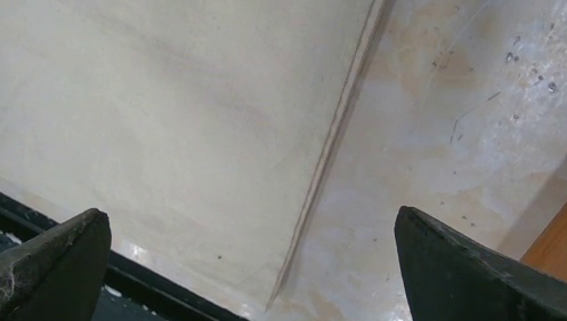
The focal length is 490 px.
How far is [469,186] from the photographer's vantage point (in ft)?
0.774

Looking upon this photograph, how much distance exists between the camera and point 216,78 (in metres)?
0.250

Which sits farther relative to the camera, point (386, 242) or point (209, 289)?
point (209, 289)

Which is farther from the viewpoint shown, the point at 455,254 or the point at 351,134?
the point at 351,134

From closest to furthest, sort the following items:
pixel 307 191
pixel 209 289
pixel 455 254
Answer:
1. pixel 455 254
2. pixel 307 191
3. pixel 209 289

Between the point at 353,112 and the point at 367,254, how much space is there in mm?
84

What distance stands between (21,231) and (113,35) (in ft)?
0.683

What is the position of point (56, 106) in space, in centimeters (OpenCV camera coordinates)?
(-14.0, -3.3, 29.7)

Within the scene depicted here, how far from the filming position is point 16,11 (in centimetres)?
27.3

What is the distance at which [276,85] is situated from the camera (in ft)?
0.790

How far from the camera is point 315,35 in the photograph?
8.78 inches

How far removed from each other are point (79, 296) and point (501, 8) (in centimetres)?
18.1

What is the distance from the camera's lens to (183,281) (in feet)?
1.106

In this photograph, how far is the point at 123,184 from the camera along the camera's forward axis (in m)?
0.308

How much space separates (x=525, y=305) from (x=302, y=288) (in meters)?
0.231

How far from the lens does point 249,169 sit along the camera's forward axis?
0.271m

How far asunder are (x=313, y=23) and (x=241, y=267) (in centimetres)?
16.0

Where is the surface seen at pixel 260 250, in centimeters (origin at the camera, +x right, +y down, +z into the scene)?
(-1.4, 5.4, 29.6)

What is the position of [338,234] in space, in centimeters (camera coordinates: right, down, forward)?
(3.0, 4.1, 27.5)

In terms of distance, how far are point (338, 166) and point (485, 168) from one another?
6.9cm

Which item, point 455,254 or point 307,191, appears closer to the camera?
point 455,254

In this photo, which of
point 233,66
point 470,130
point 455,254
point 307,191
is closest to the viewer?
point 455,254

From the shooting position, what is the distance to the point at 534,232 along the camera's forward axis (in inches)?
9.28
